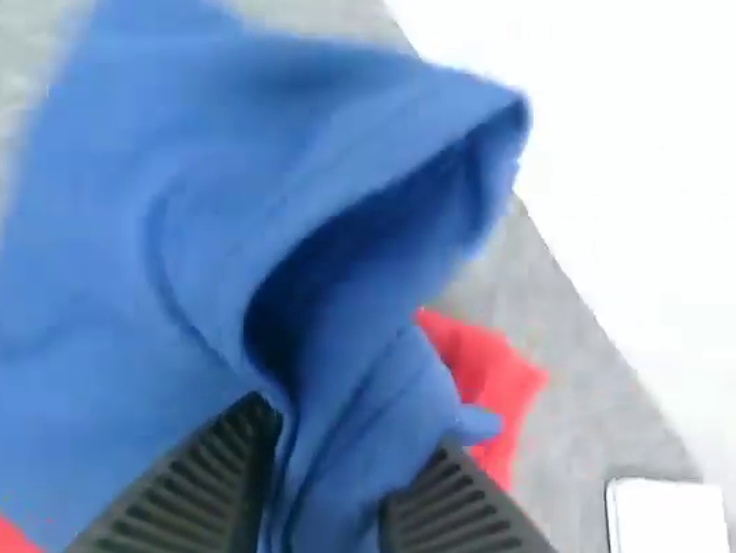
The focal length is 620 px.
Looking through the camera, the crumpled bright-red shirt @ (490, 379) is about 31.8 centimeters away.
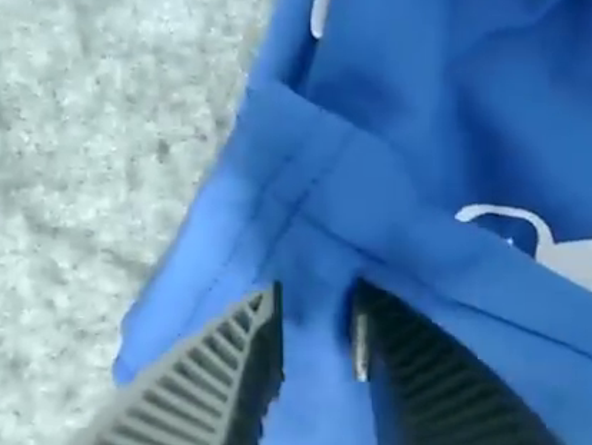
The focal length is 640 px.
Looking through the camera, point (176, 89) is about 14.4 centimeters away.
